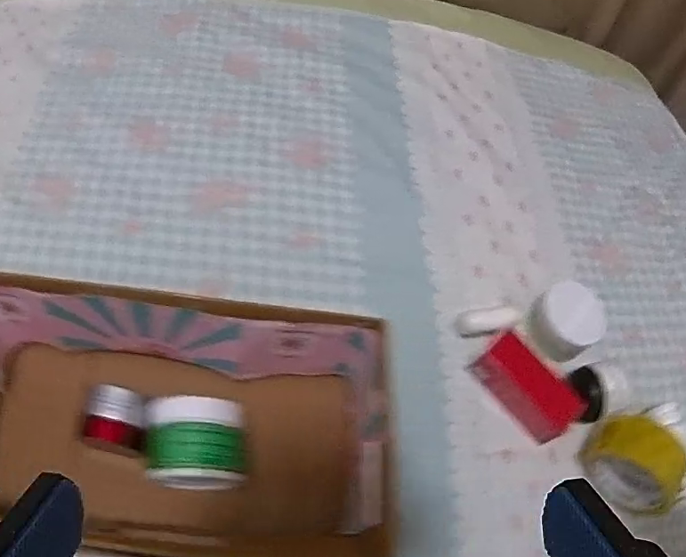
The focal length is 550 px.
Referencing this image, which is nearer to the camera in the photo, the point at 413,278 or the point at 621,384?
the point at 621,384

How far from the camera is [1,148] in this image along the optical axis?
1.593ft

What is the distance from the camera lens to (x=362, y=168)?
551mm

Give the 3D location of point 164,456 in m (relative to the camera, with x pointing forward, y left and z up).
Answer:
(0.327, 0.115, -0.114)

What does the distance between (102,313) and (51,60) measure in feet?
1.297

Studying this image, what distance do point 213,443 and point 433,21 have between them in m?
0.642

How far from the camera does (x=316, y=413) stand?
41.5 cm

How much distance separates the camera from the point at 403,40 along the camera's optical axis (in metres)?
0.672

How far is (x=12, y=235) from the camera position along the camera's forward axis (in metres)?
0.442

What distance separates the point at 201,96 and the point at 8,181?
224mm

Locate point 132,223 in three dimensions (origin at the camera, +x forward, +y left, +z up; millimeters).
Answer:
(472, 190, 52)

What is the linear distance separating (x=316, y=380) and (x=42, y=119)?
0.406 metres

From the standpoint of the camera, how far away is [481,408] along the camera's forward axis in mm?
448

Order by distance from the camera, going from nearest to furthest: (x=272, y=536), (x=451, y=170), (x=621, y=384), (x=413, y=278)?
(x=272, y=536) < (x=621, y=384) < (x=413, y=278) < (x=451, y=170)

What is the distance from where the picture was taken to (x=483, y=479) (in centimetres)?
41.5

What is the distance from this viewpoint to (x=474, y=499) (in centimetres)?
40.4

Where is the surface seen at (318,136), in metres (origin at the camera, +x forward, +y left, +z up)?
(0.562, 0.025, 0.149)

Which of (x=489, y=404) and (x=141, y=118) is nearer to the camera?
(x=489, y=404)

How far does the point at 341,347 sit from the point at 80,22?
550 millimetres

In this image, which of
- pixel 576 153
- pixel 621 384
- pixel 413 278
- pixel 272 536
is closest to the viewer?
pixel 272 536

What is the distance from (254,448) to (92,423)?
122mm

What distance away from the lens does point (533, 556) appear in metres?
0.384

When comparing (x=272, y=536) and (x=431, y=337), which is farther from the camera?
(x=431, y=337)
